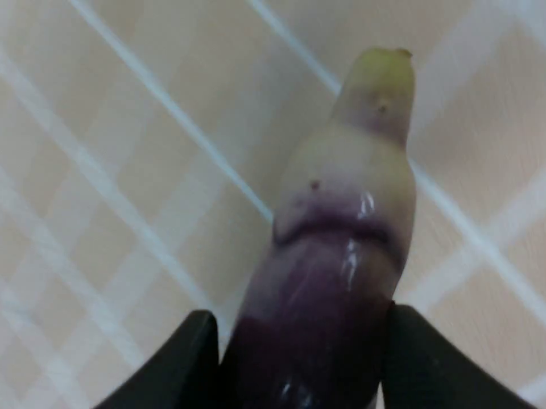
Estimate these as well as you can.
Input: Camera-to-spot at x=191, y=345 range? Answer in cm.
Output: 9.7
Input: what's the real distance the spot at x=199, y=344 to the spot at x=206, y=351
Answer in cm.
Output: 0.4
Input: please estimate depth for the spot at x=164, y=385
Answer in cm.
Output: 8.4
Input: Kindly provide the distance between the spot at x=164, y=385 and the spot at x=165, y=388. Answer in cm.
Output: 0.1
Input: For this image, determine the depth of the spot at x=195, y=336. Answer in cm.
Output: 10.1
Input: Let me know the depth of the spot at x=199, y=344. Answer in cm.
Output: 9.8
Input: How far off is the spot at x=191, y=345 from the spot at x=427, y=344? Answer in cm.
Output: 4.4
